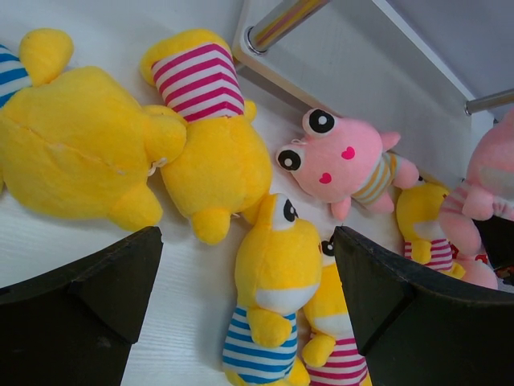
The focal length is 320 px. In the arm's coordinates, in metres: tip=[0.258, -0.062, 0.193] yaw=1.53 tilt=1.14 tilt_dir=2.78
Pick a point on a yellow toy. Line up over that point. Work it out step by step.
Yellow toy: pixel (220, 176)
Spot straight below the gripper: (170, 236)
Offset right in the picture ≈ 0.041 m
Offset up in the picture ≈ 0.051 m
Picture right, in the arm's axes = (cos(yaw), sin(yaw)) = (cos(1.53), sin(1.53)) = (0.041, 0.999)
Picture up, in the arm's axes = (-sin(yaw), cos(yaw)) = (-0.999, 0.041)
Move = offset right × picture right + offset up × picture up = 0.041 × (0.041, 0.999) + 0.051 × (-0.999, 0.041) = (-0.049, 0.043) m
Target = tip + move = (0.258, -0.062) + (-0.049, 0.043) = (0.209, -0.019) m
Distance to move = √((-0.049)² + 0.043²) = 0.065 m
Lined up before moving (within 0.02 m)? 0.065 ≥ 0.02, so no
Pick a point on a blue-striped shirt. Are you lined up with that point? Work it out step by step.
Blue-striped shirt: pixel (259, 365)
Spot straight below the gripper: (170, 236)
Offset right in the picture ≈ 0.093 m
Offset up in the picture ≈ -0.117 m
Picture right, in the arm's axes = (cos(yaw), sin(yaw)) = (cos(1.53), sin(1.53)) = (0.041, 0.999)
Picture up, in the arm's axes = (-sin(yaw), cos(yaw)) = (-0.999, 0.041)
Move = offset right × picture right + offset up × picture up = 0.093 × (0.041, 0.999) + (-0.117) × (-0.999, 0.041) = (0.121, 0.088) m
Target = tip + move = (0.258, -0.062) + (0.121, 0.088) = (0.379, 0.026) m
Distance to move = √(0.121² + 0.088²) = 0.150 m
Lined up (within 0.02 m)? 0.150 ≥ 0.02, so no
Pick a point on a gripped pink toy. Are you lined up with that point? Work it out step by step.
Gripped pink toy: pixel (484, 196)
Spot straight below the gripper: (170, 236)
Offset right in the picture ≈ 0.345 m
Offset up in the picture ≈ 0.046 m
Picture right, in the arm's axes = (cos(yaw), sin(yaw)) = (cos(1.53), sin(1.53)) = (0.041, 0.999)
Picture up, in the arm's axes = (-sin(yaw), cos(yaw)) = (-0.999, 0.041)
Move = offset right × picture right + offset up × picture up = 0.345 × (0.041, 0.999) + 0.046 × (-0.999, 0.041) = (-0.032, 0.347) m
Target = tip + move = (0.258, -0.062) + (-0.032, 0.347) = (0.226, 0.285) m
Distance to move = √((-0.032)² + 0.347²) = 0.348 m
Lined up (within 0.02 m)? 0.348 ≥ 0.02, so no
